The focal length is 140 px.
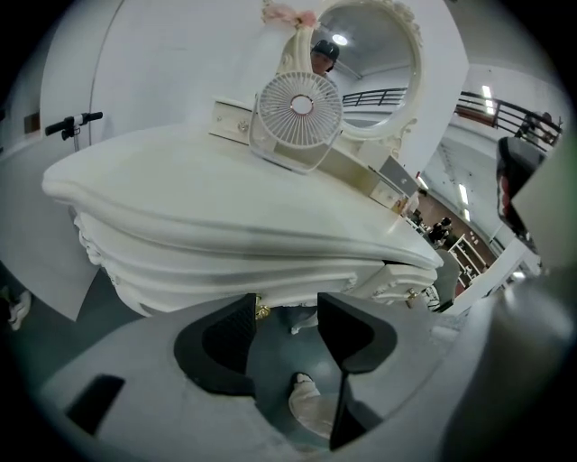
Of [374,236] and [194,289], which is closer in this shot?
[194,289]

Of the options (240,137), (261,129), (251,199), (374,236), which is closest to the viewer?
(251,199)

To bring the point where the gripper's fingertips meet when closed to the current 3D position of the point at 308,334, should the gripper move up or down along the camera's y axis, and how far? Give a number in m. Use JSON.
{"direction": "down", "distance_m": 0.544}

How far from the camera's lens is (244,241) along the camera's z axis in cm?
9.3

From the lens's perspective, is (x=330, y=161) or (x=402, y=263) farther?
(x=330, y=161)

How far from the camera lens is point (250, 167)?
186 mm

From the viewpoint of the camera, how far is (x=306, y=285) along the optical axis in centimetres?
15.8

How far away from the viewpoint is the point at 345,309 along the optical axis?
2.47 inches

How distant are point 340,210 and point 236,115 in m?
0.304

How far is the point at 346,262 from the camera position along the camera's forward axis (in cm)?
15.7

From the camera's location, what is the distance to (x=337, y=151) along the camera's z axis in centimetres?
34.9

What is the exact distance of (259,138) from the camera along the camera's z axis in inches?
8.72

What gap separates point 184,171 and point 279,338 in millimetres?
788

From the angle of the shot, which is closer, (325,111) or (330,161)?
(325,111)

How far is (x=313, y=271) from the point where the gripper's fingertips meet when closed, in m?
0.041

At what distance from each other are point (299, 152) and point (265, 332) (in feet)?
2.523

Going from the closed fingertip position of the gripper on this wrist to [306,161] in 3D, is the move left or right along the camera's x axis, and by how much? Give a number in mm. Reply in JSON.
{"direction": "right", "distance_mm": 28}

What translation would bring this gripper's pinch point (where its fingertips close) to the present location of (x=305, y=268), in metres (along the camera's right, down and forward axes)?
(0.009, -0.012, 0.026)

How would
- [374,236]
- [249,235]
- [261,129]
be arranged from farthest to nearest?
[261,129] → [374,236] → [249,235]

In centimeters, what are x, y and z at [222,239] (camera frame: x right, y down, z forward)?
(-4.5, 0.8, 8.8)

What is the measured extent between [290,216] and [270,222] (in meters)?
0.026

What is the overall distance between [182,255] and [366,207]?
0.351 metres

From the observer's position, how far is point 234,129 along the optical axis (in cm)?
26.4

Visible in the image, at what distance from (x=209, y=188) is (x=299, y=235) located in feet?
0.301

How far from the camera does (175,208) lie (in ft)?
0.254

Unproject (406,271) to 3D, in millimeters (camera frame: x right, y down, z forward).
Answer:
(238, 86, 218)

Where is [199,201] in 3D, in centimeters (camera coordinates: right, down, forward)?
(-6.8, -2.1, 9.3)
